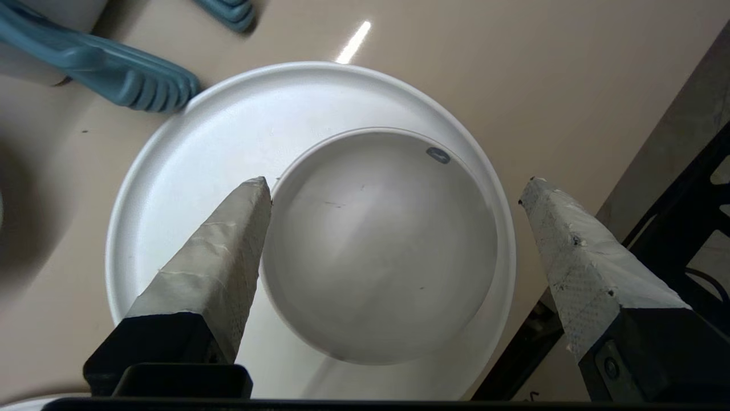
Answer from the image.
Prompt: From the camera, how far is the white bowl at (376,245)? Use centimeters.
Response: 21.5

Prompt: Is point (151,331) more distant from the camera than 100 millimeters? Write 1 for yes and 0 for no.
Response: 0

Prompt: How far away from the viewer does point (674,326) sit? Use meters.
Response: 0.070

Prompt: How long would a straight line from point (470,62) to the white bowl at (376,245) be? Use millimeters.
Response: 133

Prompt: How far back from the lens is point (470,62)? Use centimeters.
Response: 23.9

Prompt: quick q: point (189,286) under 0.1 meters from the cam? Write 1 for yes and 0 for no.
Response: 1

